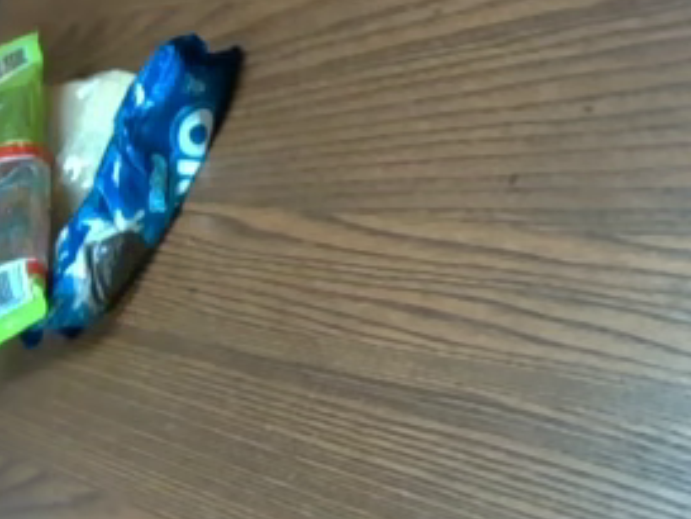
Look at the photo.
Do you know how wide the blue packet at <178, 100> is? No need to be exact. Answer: Somewhere near 4 cm.
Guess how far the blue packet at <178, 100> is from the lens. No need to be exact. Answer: I'd estimate 43 cm.
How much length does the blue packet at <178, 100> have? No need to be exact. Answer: Estimated 17 cm.
